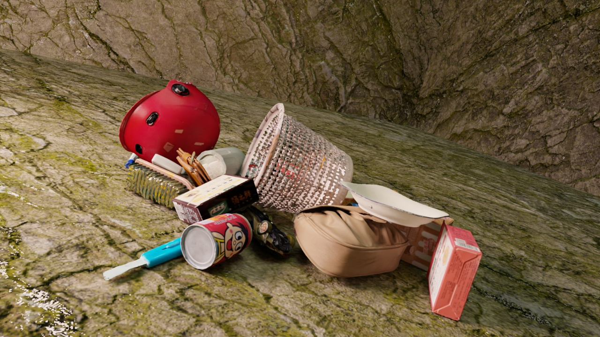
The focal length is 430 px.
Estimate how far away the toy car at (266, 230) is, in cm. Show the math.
Edges: (241, 211), (289, 251)
Actual span ≈ 10.8 cm
Span in the image = √((289 − 241)² + (251 − 211)²) = 62 px
Distance from the camera = focal length × actual span / span in the image = 430 × 10.8 / 62 = 74.9 cm
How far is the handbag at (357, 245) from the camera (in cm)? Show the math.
Edges: (296, 239), (407, 240)
Actual span ≈ 19.1 cm
Span in the image = √((407 − 296)² + (240 − 239)²) = 111 px
Distance from the camera = focal length × actual span / span in the image = 430 × 19.1 / 111 = 74.0 cm
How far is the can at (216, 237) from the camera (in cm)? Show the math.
Edges: (182, 255), (250, 224)
Actual span ≈ 11.1 cm
Span in the image = √((250 − 182)² + (255 − 224)²) = 75 px
Distance from the camera = focal length × actual span / span in the image = 430 × 11.1 / 75 = 63.6 cm
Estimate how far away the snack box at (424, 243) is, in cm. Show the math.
Edges: (393, 224), (452, 224)
Actual span ≈ 11.2 cm
Span in the image = 452 − 393 = 59 px
Distance from the camera = focal length × actual span / span in the image = 430 × 11.2 / 59 = 81.6 cm
